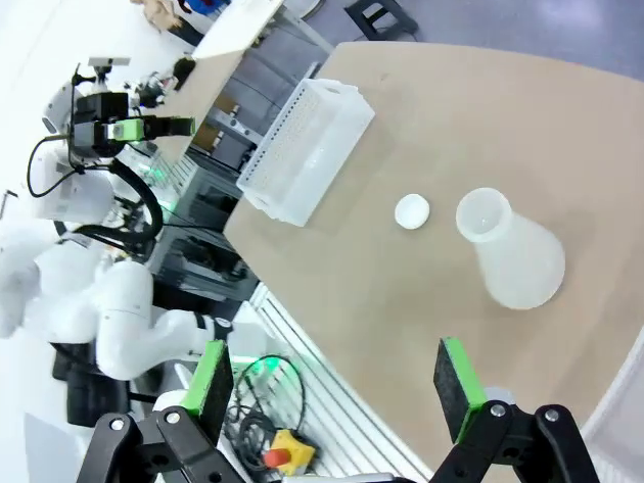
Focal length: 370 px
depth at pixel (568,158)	39.7 cm
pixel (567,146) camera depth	40.3 cm
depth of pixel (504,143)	47.3 cm
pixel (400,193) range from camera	57.8 cm
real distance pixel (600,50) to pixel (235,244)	161.4 cm
